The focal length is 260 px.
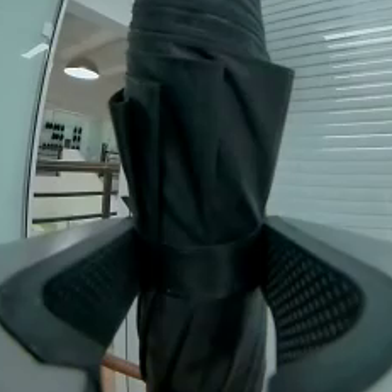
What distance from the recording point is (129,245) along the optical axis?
0.351 feet

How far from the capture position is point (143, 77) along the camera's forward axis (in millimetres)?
76

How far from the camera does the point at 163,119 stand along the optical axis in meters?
0.078

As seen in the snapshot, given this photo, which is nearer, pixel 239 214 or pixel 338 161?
pixel 239 214

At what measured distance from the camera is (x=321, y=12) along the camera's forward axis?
1.179 feet

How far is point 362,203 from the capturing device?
1.242ft

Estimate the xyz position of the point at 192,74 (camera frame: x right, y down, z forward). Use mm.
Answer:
(-1, -36, 71)

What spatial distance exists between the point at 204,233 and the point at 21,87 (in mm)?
1433

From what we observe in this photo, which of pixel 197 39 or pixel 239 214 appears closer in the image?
pixel 197 39

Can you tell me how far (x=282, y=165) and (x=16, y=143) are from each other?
1.284 meters

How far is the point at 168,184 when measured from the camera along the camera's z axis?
88 mm

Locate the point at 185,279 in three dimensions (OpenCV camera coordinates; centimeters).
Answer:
(-0.4, 3.3, 10.5)

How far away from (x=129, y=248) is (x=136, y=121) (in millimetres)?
53

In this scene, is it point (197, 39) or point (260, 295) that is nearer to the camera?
point (197, 39)

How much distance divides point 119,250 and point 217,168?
1.90 inches

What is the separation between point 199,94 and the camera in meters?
0.073

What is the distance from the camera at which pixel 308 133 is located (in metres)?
0.416
